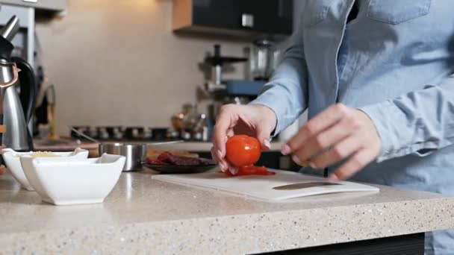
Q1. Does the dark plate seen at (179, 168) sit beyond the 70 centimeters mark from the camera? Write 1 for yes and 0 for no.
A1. 1

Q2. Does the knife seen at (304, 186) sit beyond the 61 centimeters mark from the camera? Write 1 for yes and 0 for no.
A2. 1

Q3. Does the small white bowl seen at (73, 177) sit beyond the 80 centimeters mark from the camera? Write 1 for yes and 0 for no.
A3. 1

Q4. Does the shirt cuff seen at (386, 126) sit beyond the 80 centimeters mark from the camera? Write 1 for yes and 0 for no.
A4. 1

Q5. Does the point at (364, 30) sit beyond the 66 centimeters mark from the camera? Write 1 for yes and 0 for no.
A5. 1

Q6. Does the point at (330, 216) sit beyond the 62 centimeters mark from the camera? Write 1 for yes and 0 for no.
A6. 1

